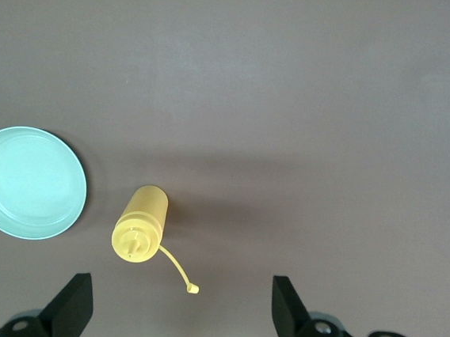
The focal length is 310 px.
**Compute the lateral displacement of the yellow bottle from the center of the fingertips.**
That's 7.1 centimetres to the left.

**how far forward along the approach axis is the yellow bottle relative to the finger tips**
Looks like 21.1 centimetres.

